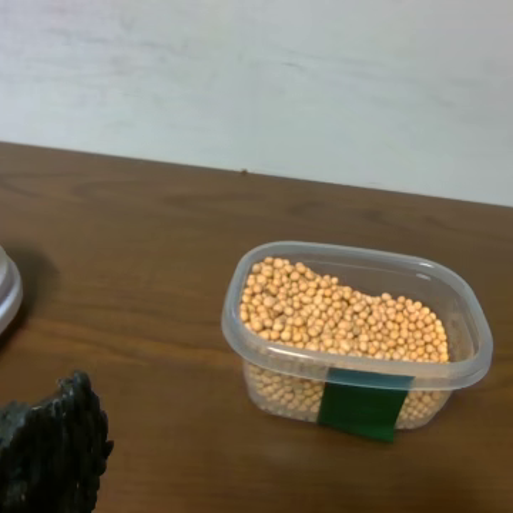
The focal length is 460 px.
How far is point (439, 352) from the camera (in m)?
0.290
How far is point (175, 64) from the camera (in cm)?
53.7
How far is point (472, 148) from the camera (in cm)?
59.7
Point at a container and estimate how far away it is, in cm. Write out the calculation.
Position in the image: (288, 371)
Edge pixels: (223, 323), (492, 350)
Size in pixels = √((492 - 223)² + (350 - 323)²) = 270 px
True size ≈ 15.0 cm
Distance from the camera = focal length · true size / size in pixels = 460 · 15.0 / 270 = 25.6 cm
